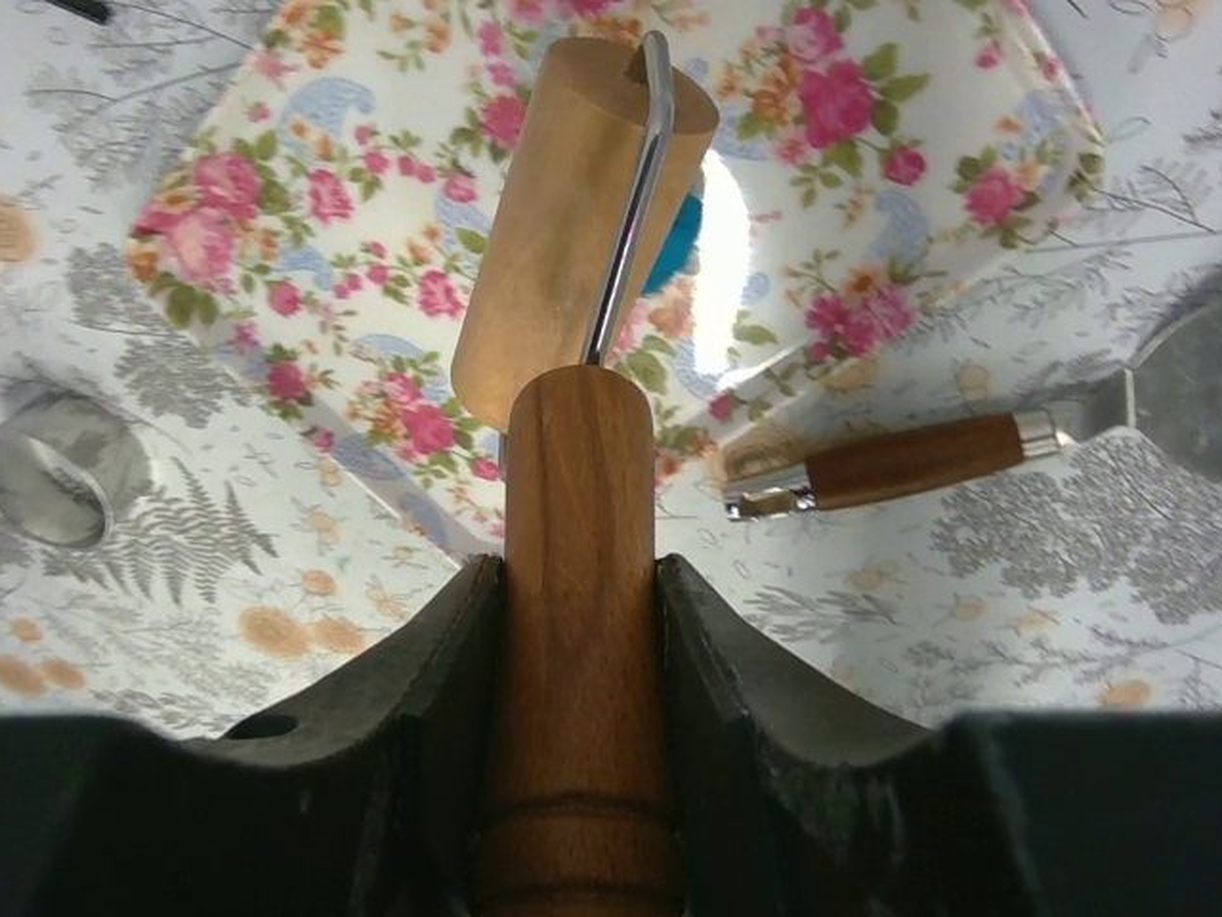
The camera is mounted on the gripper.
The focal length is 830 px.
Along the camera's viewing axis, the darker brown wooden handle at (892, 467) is 31.4 centimeters out.
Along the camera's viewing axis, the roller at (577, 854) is 9.9 centimeters out.
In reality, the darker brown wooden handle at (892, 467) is 2.4 centimeters wide.
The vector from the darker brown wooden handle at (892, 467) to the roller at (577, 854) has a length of 25.0 centimeters.
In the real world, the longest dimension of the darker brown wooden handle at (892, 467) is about 7.6 centimeters.
